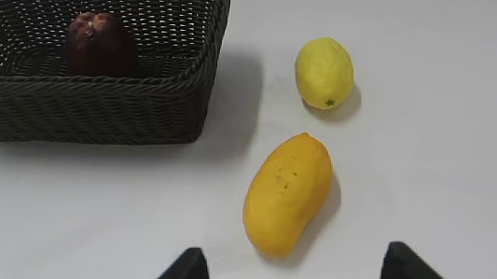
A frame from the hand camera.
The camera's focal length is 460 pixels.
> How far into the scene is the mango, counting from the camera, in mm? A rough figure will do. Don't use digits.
three hundred sixty-three millimetres
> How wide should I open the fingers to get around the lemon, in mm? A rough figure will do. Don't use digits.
fifty-eight millimetres
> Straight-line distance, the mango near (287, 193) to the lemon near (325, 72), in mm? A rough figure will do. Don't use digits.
one hundred forty-eight millimetres
